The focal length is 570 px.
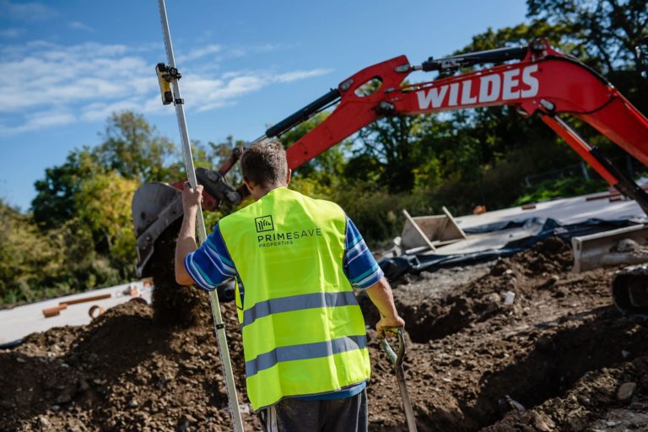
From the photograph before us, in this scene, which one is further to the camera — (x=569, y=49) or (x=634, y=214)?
(x=569, y=49)

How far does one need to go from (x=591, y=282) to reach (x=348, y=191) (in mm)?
15851

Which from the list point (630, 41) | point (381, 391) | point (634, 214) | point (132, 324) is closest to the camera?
point (381, 391)

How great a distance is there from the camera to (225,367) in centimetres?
328

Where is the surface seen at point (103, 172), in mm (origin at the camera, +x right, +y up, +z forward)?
(-10111, 1991, 26031)

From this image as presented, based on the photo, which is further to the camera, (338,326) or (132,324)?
(132,324)

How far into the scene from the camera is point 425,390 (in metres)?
4.57

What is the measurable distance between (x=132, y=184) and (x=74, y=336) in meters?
18.3

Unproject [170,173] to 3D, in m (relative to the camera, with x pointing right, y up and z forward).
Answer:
(-7.75, 2.14, 28.58)

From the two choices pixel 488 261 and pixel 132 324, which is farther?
pixel 488 261

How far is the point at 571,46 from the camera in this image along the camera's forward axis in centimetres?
2806

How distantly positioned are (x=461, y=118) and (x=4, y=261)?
22059 millimetres

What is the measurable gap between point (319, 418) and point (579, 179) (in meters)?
21.6

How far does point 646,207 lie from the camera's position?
229 inches

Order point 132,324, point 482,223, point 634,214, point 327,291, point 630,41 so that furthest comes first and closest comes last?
point 630,41 → point 482,223 → point 634,214 → point 132,324 → point 327,291

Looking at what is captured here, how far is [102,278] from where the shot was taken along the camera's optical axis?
63.6 feet

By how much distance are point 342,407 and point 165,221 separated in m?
3.45

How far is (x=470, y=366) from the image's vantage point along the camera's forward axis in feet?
15.9

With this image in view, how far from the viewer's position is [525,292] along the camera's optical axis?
22.0 ft

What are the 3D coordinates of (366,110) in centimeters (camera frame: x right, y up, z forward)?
(47, 116, 625)

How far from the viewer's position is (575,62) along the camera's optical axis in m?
5.88

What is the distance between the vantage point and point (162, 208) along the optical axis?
5359 mm

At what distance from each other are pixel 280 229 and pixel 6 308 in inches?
632
